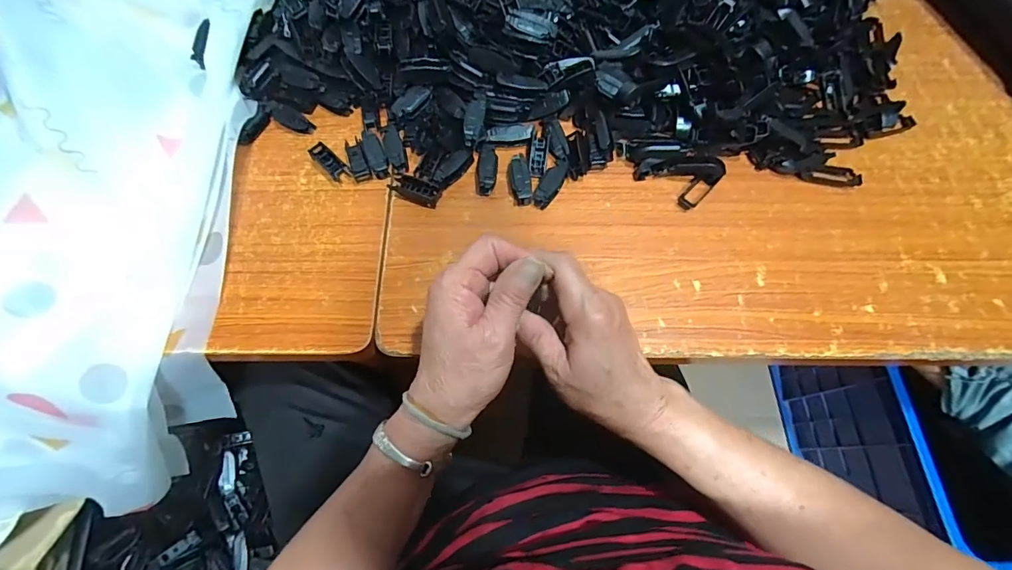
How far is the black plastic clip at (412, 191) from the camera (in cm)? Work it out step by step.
Edges: (392, 180), (439, 199)
Real span ≈ 4.8 cm
Apparent span = sqrt((439 - 392)^2 + (199 - 180)^2) = 51 px
Focal length ≈ 440 px
Distance from the camera = focal length * real span / apparent span = 440 * 4.8 / 51 = 41.4 cm
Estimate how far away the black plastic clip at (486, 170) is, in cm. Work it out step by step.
Edges: (489, 144), (483, 196)
Real span ≈ 5.0 cm
Apparent span = sqrt((489 - 483)^2 + (196 - 144)^2) = 52 px
Distance from the camera = focal length * real span / apparent span = 440 * 5.0 / 52 = 42.3 cm
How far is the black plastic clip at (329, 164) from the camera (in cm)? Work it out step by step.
Edges: (317, 142), (349, 175)
Real span ≈ 4.4 cm
Apparent span = sqrt((349 - 317)^2 + (175 - 142)^2) = 46 px
Distance from the camera = focal length * real span / apparent span = 440 * 4.4 / 46 = 42.1 cm
